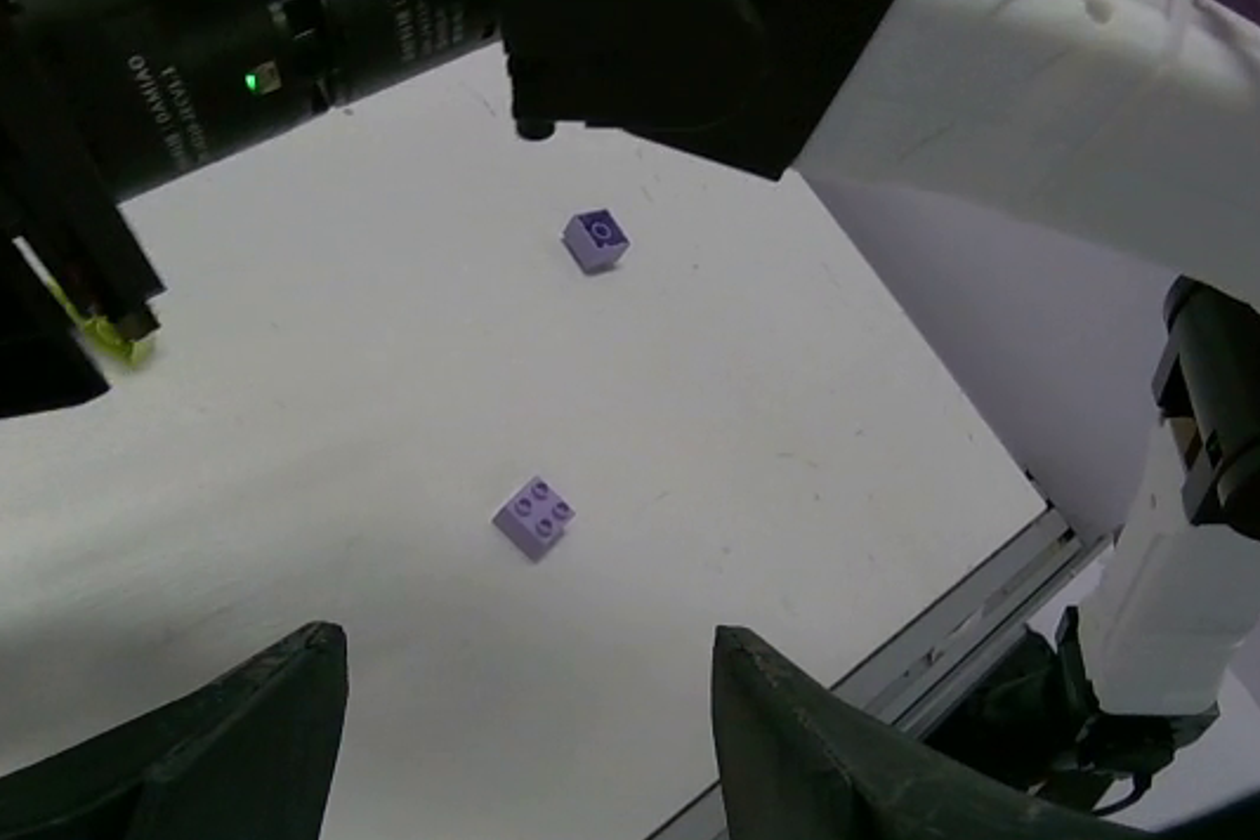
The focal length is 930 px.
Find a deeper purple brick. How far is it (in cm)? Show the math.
Location: (595, 239)
Edge pixels: (577, 214), (613, 267)
Apparent size = sqrt((613 - 577)^2 + (267 - 214)^2) = 64 px
True size: about 4.2 cm
Depth = focal length * true size / apparent size = 930 * 4.2 / 64 = 61.0 cm
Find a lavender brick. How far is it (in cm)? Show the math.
Location: (536, 515)
Edge pixels: (511, 542), (558, 495)
Apparent size = sqrt((558 - 511)^2 + (542 - 495)^2) = 66 px
True size: about 3.7 cm
Depth = focal length * true size / apparent size = 930 * 3.7 / 66 = 52.1 cm
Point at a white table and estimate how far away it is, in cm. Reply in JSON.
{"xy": [812, 440], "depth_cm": 66.6}
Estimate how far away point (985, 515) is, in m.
0.716
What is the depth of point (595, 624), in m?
0.521
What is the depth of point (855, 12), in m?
0.185
